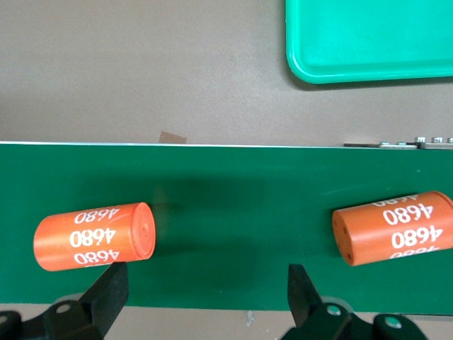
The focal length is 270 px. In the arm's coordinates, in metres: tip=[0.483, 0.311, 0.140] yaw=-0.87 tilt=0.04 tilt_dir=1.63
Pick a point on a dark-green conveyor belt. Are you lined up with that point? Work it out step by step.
Dark-green conveyor belt: at (233, 205)
Spot straight below the gripper: (217, 231)
Gap right in the image ≈ 0.014 m
Gap up in the image ≈ 0.023 m
Image right, in the arm's axes = (cos(yaw), sin(yaw)) = (cos(-0.87), sin(-0.87)) = (0.645, -0.764)
Image up, in the arm's axes = (-sin(yaw), cos(yaw)) = (0.764, 0.645)
Move = gap right × image right + gap up × image up = 0.014 × (0.645, -0.764) + 0.023 × (0.764, 0.645) = (0.027, 0.004) m
Goal = tip + move = (0.483, 0.311) + (0.027, 0.004) = (0.510, 0.315) m
Distance to move = √(0.027² + 0.004²) = 0.027 m
Lined up (within 0.02 m)? 0.027 ≥ 0.02, so no
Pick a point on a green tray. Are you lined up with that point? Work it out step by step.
Green tray: at (369, 43)
Spot straight below the gripper: (217, 231)
Gap right in the image ≈ 0.158 m
Gap up in the image ≈ 0.179 m
Image right, in the arm's axes = (cos(yaw), sin(yaw)) = (cos(-0.87), sin(-0.87)) = (0.645, -0.764)
Image up, in the arm's axes = (-sin(yaw), cos(yaw)) = (0.764, 0.645)
Move = gap right × image right + gap up × image up = 0.158 × (0.645, -0.764) + 0.179 × (0.764, 0.645) = (0.239, -0.005) m
Goal = tip + move = (0.483, 0.311) + (0.239, -0.005) = (0.722, 0.306) m
Distance to move = √(0.239² + (-0.005)²) = 0.239 m
Lined up (within 0.02 m)? 0.239 ≥ 0.02, so no
